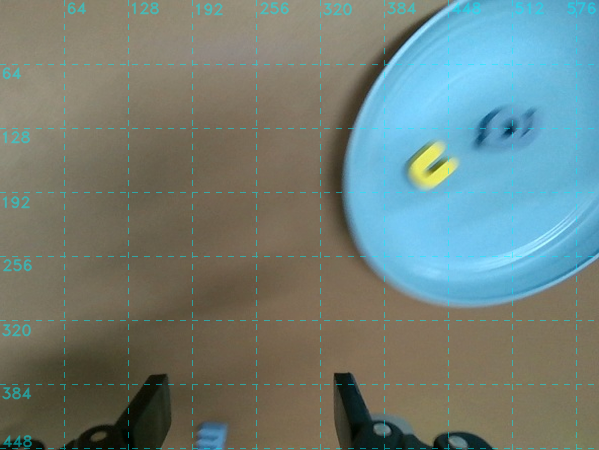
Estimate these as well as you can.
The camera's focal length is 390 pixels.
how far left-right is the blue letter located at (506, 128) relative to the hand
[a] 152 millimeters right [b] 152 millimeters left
[a]
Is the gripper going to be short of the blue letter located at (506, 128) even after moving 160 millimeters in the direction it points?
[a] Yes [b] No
[b]
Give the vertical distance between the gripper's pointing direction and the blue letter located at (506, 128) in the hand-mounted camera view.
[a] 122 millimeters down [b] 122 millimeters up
[b]
